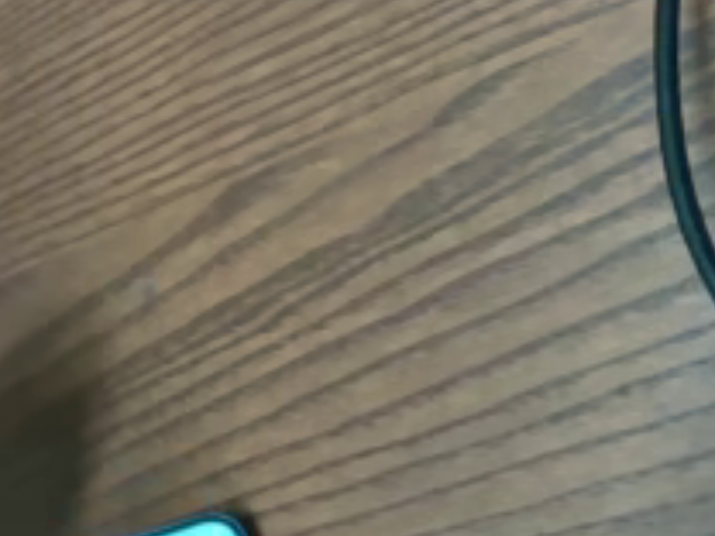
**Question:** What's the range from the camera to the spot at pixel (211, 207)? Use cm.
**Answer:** 29.7cm.

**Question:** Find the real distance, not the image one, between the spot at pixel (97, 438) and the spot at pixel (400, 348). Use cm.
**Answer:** 10.8cm.

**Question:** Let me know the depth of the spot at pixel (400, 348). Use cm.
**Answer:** 26.4cm.

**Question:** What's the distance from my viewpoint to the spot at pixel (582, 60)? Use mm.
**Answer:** 234mm.

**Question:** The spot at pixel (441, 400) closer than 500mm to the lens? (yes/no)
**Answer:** Yes.

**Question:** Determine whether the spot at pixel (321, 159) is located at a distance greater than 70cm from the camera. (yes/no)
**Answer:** No.

